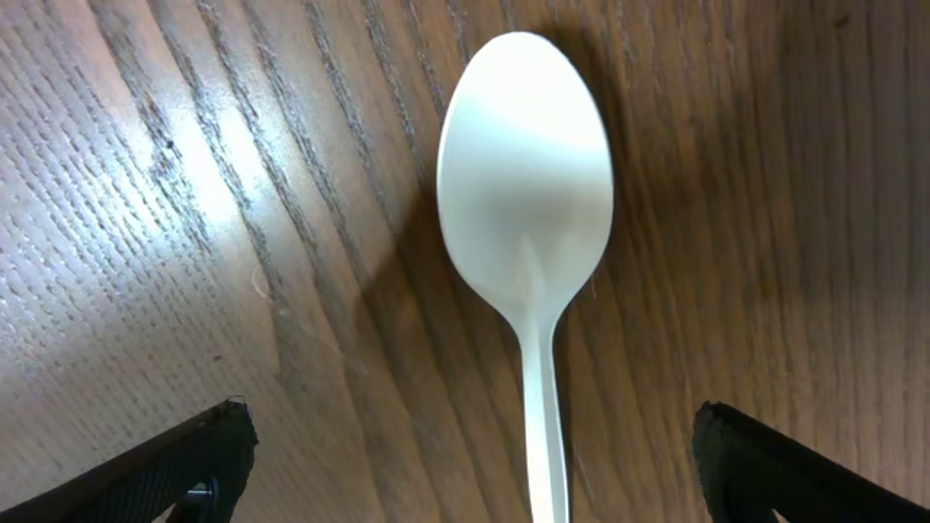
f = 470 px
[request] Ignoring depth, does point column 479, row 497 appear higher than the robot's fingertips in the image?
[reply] No.
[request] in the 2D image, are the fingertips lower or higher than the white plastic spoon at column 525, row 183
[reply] The fingertips are lower in the 2D image.
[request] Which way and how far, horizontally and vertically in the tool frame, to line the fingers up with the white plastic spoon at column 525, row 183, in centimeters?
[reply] Move the gripper 1.3 cm to the right and 4.2 cm up.
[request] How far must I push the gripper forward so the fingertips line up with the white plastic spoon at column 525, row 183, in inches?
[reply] 1.2 in in the pointing direction.
